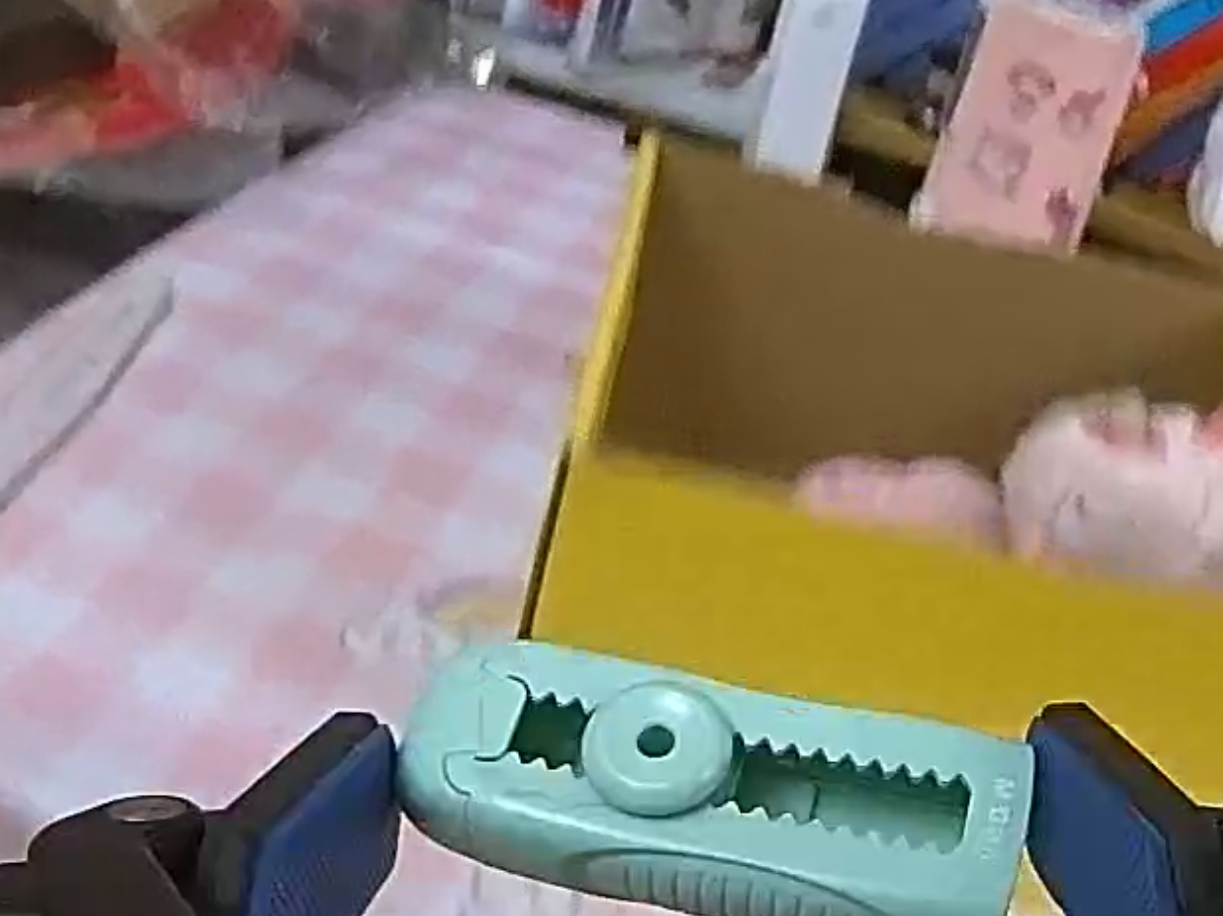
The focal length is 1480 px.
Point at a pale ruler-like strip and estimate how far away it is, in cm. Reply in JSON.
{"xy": [54, 412], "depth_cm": 48.0}
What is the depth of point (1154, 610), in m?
0.339
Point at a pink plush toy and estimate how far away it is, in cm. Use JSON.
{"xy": [1152, 491], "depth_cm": 42.0}
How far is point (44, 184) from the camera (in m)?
0.604
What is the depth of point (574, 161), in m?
0.791
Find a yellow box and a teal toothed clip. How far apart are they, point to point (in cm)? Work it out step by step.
Yellow box: at (974, 620), depth: about 34.2 cm
Teal toothed clip: at (717, 808), depth: about 14.0 cm
Difference across the image: about 6.2 cm
Depth difference = 34.2 - 14.0 = 20.2 cm
Distance = sqrt(difference across the image^2 + depth difference^2) = sqrt(6.2^2 + 20.2^2) = 21.1 cm
